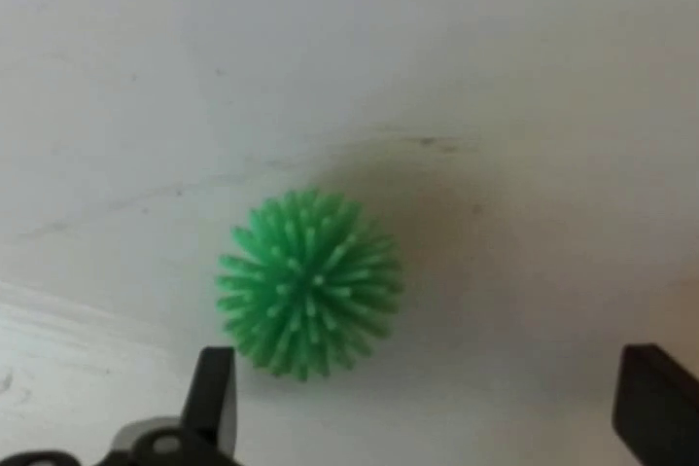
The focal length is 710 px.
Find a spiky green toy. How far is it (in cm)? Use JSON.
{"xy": [311, 290], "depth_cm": 14.3}
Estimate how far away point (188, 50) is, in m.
0.159
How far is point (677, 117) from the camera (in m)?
0.158
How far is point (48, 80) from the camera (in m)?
0.161
